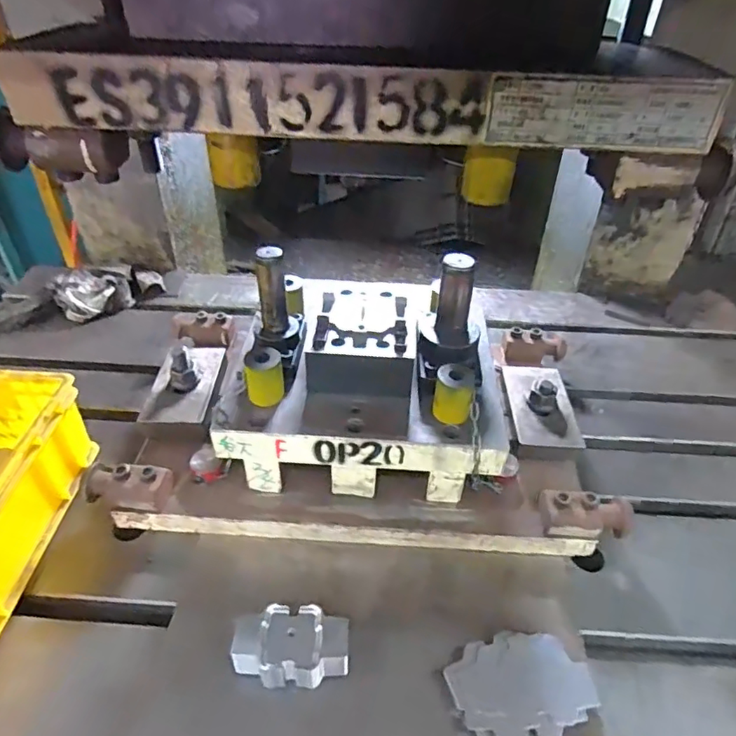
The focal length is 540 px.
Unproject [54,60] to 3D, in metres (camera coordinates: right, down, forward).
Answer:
(-0.224, -0.220, 0.387)

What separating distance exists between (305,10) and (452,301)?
33.7 cm

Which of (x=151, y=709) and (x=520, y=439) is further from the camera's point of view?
(x=520, y=439)

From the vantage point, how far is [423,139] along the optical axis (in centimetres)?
39.7

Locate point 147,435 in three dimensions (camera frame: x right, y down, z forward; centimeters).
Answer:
(-29.8, 9.1, 73.3)

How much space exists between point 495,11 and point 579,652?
0.59 meters

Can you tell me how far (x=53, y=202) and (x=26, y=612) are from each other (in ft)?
3.83

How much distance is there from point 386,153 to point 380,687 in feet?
7.36

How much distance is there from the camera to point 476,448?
23.06 inches

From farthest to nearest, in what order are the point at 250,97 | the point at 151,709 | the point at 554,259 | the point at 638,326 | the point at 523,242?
the point at 523,242 > the point at 554,259 > the point at 638,326 > the point at 151,709 > the point at 250,97

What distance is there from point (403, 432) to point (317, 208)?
221.3 cm

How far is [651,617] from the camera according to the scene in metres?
0.58

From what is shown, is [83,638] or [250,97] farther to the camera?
[83,638]

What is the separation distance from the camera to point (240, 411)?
0.61 m

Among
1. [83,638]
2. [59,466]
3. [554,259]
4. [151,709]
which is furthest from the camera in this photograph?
[554,259]

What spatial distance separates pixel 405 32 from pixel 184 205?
0.91 meters

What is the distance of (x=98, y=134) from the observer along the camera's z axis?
1.381ft

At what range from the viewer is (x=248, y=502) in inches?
25.69

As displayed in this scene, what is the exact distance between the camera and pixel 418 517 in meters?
0.64

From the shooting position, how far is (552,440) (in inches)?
27.01

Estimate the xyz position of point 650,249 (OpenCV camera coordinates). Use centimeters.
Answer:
(59.9, -25.2, 115.1)

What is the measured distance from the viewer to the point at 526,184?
2.30 metres

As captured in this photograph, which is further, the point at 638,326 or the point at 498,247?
the point at 498,247
